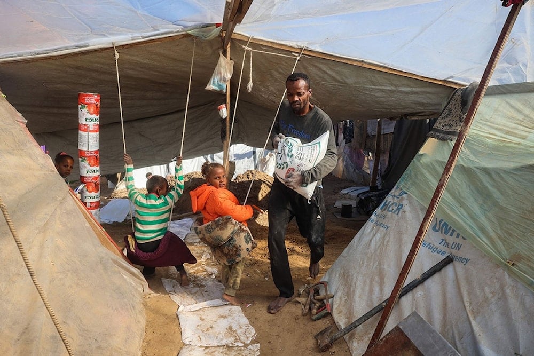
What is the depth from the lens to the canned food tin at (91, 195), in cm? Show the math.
Edge pixels: (80, 194), (100, 194)
Real size parallel to the image plane ≈ 17.0 cm
Size in the image = 100 - 80 = 20 px
Focal length ≈ 400 px
Depth = focal length × real size / size in the image = 400 × 17.0 / 20 = 340.0 cm
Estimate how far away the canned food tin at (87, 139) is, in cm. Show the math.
Edge pixels: (78, 140), (99, 140)
Real size parallel to the image plane ≈ 17.5 cm
Size in the image = 99 - 78 = 21 px
Depth = focal length × real size / size in the image = 400 × 17.5 / 21 = 333.3 cm
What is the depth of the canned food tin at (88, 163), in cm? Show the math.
Edge pixels: (89, 150), (89, 176)
Real size parallel to the image plane ≈ 22.2 cm
Size in the image = 176 - 150 = 26 px
Depth = focal length × real size / size in the image = 400 × 22.2 / 26 = 341.5 cm
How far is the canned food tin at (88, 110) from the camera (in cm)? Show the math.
Edge pixels: (89, 93), (89, 125)
Real size parallel to the image plane ≈ 26.3 cm
Size in the image = 125 - 93 = 32 px
Depth = focal length × real size / size in the image = 400 × 26.3 / 32 = 328.8 cm
